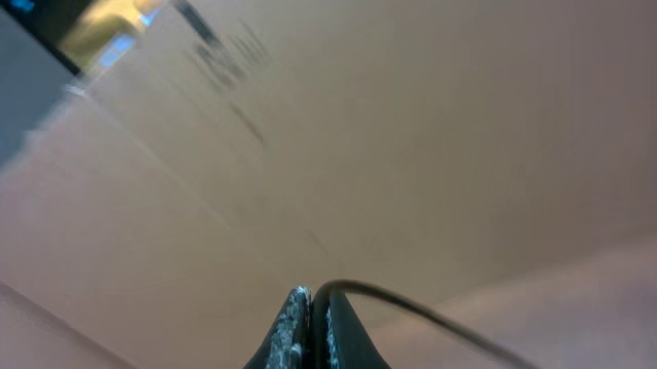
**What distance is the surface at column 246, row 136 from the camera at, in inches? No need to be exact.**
22 inches.

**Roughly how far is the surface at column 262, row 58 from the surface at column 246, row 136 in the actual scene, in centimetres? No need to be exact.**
13 centimetres.

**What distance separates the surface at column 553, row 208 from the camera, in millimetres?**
571 millimetres.

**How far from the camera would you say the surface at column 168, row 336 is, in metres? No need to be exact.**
0.90 metres.

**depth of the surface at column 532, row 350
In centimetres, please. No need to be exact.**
55 centimetres.

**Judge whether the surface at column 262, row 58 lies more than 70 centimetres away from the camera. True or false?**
False.

